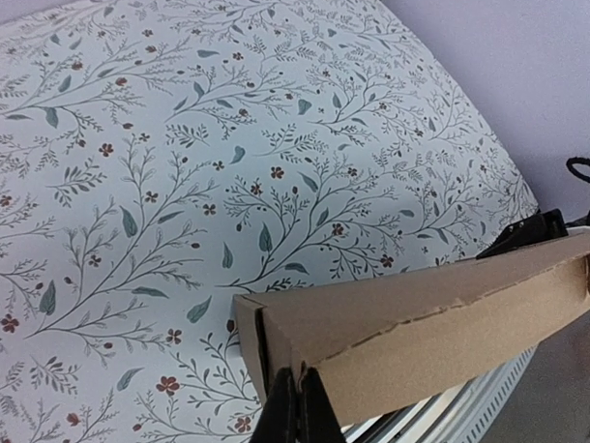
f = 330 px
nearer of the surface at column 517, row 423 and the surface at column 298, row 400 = The surface at column 298, row 400
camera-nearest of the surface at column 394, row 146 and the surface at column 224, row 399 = The surface at column 224, row 399
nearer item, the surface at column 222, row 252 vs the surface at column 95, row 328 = The surface at column 95, row 328
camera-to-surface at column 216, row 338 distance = 11.3 inches
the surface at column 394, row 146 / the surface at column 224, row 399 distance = 15.9 inches
